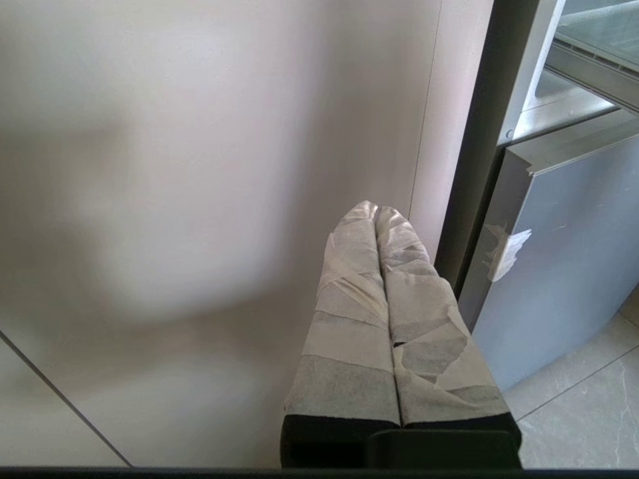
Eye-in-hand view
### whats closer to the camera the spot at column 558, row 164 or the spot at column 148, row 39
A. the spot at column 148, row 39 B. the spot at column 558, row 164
A. the spot at column 148, row 39

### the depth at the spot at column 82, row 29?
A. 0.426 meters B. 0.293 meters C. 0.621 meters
B. 0.293 meters

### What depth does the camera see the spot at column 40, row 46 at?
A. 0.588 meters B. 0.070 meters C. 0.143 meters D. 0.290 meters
D. 0.290 meters

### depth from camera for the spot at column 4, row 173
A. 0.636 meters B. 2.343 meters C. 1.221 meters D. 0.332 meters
D. 0.332 meters

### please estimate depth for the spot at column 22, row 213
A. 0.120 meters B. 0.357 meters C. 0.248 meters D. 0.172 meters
B. 0.357 meters

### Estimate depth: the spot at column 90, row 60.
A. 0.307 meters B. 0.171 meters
A. 0.307 meters

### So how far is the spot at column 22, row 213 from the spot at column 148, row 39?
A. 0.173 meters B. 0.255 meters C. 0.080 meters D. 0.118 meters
A. 0.173 meters

